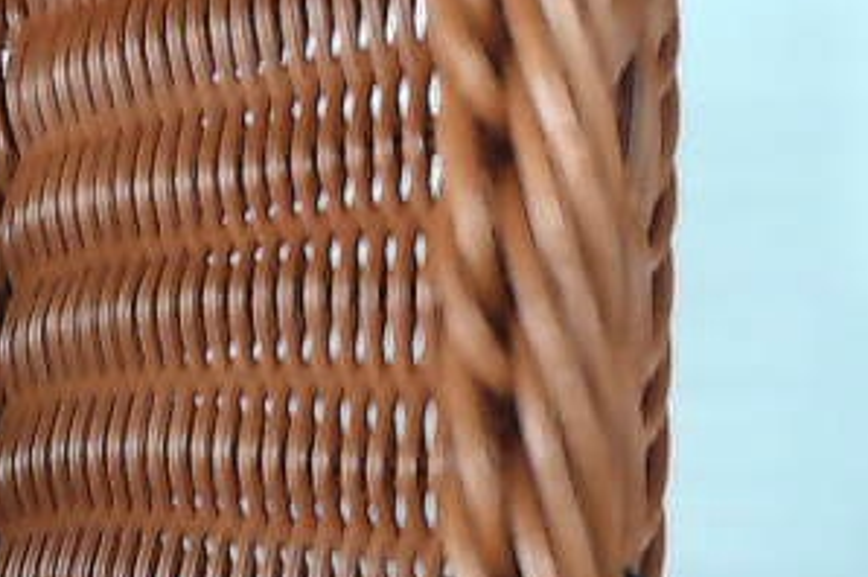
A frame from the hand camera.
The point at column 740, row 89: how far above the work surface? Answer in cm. It's 0.0 cm up.
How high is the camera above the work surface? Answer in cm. It's 30.8 cm up.
